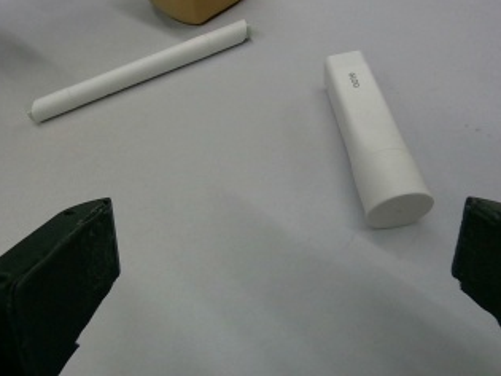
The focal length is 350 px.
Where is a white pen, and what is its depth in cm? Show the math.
Location: (207, 45)
Opposite edges: (29, 114), (246, 28)
Span in pixels = √((246 − 29)² + (114 − 28)²) = 233 px
Physical span ≈ 14.3 cm
Depth = focal length × physical span / span in pixels = 350 × 14.3 / 233 = 21.5 cm
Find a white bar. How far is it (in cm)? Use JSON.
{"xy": [396, 198], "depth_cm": 12.3}
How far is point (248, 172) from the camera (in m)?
0.17
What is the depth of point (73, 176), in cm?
18.3
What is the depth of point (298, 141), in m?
0.17
